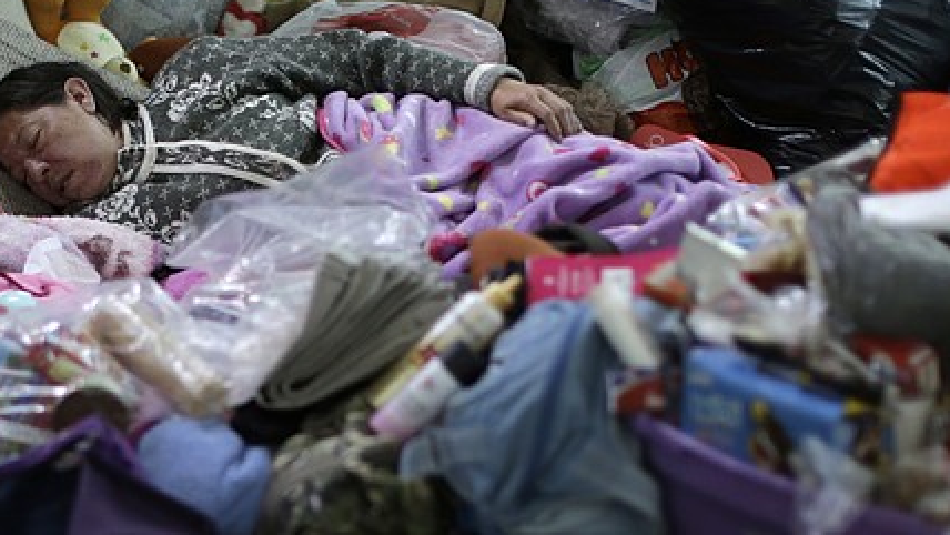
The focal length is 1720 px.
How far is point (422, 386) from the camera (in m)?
2.177
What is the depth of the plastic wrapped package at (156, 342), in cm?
246.5
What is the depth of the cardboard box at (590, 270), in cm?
223.8
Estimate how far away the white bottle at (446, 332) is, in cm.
223.4
